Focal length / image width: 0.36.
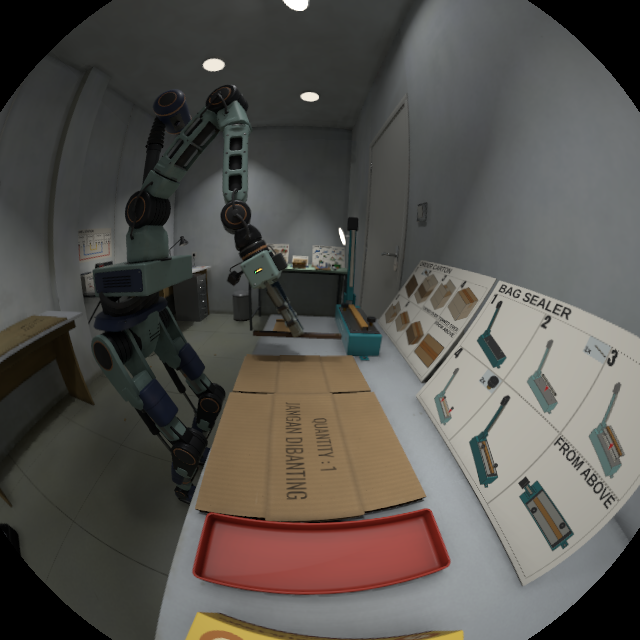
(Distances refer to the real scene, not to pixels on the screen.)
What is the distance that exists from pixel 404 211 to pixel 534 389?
1.095m

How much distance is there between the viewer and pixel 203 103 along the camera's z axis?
1.536 m

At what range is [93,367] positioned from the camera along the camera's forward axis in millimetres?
1297

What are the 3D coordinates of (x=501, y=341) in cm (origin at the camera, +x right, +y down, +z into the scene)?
(31.1, 3.7, 30.7)

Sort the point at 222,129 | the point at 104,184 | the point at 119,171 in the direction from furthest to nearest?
the point at 119,171, the point at 104,184, the point at 222,129

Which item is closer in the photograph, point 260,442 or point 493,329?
point 260,442

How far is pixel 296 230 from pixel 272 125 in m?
1.645

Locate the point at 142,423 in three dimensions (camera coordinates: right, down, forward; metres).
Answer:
(-1.146, 0.668, 1.066)

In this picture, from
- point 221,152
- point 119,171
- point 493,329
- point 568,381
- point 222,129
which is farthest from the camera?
point 221,152

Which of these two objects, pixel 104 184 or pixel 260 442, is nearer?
pixel 260 442

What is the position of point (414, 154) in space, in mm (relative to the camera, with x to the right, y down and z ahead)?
(479, -838, 885)

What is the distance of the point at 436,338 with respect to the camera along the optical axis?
1.705 ft

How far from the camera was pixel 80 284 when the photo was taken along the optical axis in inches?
44.56

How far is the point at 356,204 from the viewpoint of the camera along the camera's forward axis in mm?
2301

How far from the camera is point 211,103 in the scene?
1.095 ft

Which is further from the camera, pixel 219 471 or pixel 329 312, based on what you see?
pixel 329 312

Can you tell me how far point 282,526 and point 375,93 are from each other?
258.8 centimetres

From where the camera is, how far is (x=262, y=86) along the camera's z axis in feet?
4.657

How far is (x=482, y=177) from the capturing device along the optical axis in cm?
47.5

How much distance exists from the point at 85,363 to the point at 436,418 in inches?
93.48

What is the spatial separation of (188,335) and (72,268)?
5.129 ft

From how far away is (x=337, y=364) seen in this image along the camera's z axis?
547 millimetres

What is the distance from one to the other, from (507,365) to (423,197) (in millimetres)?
878
